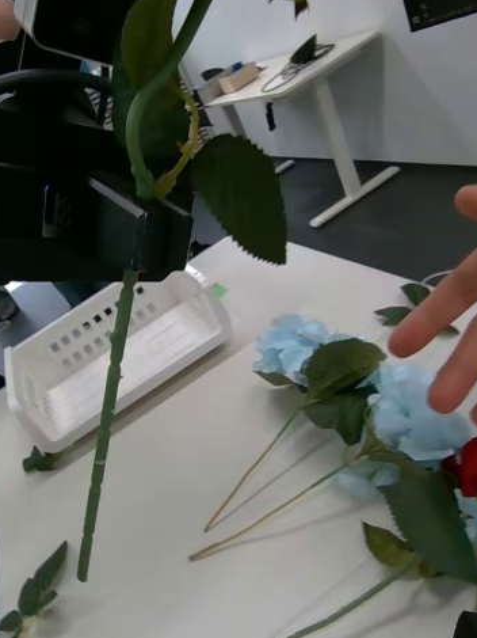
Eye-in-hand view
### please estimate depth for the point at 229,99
Roughly 2917 millimetres.

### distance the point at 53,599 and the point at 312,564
Roughly 316 millimetres.

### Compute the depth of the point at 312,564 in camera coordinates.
Roughly 498 millimetres.

